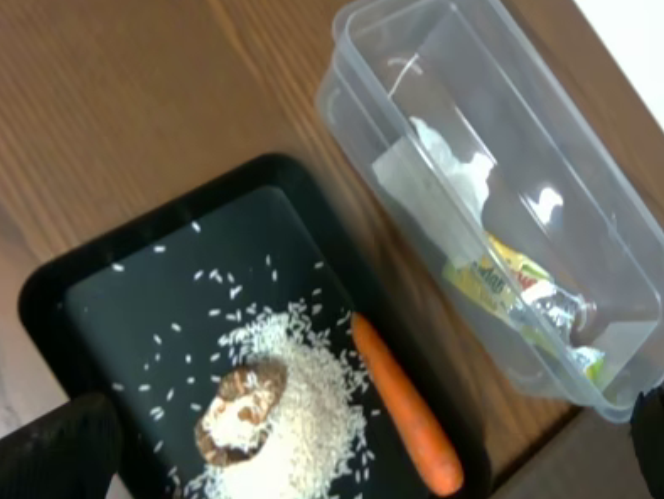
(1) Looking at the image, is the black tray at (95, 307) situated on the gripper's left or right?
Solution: The black tray at (95, 307)? left.
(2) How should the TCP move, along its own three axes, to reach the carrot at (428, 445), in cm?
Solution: In the gripper's frame, the offset from the fingertips to the carrot at (428, 445) is 3.4 cm to the right, 22.3 cm down and 19.4 cm forward.
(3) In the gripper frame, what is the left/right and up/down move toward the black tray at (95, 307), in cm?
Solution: Move 17.6 cm to the left and 12.3 cm down.
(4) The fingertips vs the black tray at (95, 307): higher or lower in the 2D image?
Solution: In the 2D image, the fingertips appear lower than the black tray at (95, 307).
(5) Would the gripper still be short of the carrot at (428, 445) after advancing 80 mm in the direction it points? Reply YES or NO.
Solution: YES
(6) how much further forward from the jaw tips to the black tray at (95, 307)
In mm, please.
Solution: Still 211 mm.
